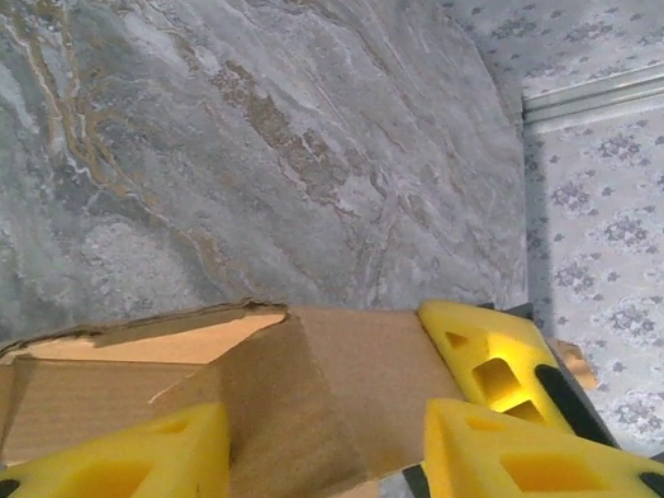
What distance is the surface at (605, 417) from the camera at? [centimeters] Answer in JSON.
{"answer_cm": 64.3}
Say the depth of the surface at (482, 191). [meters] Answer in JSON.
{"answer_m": 0.540}
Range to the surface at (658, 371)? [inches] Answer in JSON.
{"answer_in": 24.2}
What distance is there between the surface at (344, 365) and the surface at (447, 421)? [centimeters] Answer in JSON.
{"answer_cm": 3.2}
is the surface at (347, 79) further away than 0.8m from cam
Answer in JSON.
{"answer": false}
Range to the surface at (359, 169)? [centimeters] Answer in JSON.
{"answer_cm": 36.6}
